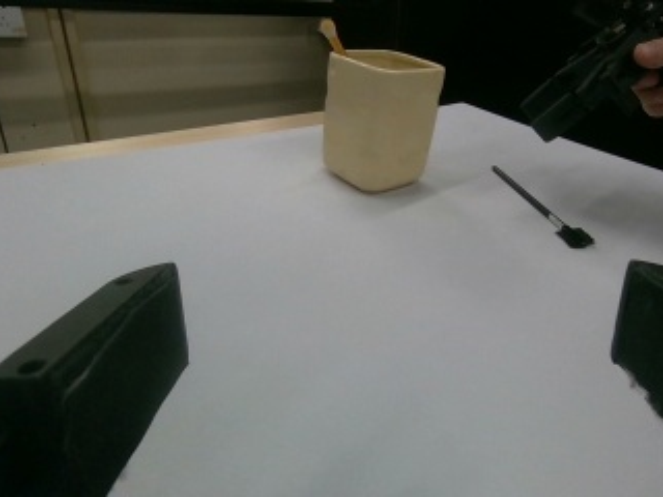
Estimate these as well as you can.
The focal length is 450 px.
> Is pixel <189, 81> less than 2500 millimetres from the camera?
Yes
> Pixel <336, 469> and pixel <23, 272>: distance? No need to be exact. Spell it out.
Two hundred twenty-four millimetres
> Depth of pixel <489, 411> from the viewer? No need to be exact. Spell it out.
Two hundred eighteen millimetres
